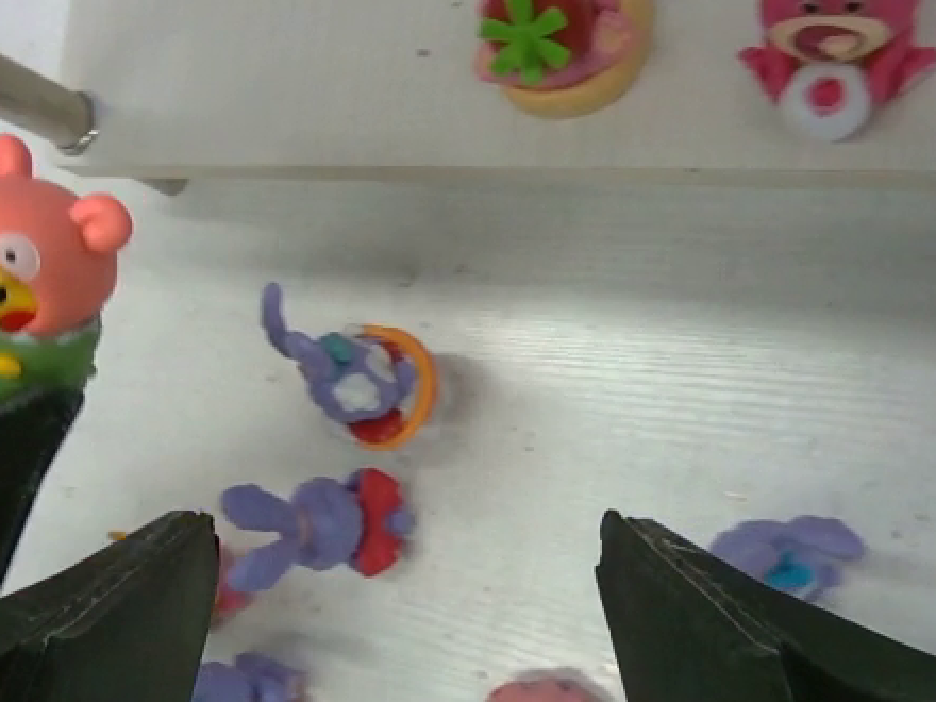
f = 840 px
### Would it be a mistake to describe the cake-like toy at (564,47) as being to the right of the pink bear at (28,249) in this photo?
no

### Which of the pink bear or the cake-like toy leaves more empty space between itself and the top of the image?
the pink bear

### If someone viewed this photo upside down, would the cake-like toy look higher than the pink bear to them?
no

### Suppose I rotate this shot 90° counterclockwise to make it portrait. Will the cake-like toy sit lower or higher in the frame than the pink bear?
higher

